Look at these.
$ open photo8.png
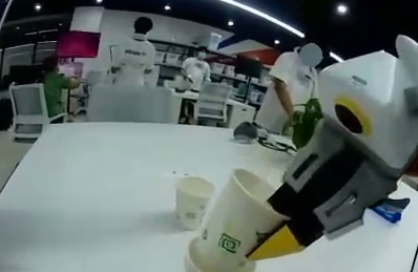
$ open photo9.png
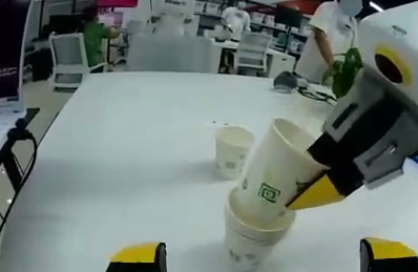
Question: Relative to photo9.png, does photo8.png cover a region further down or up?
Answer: Up.

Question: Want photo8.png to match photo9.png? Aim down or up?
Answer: Down.

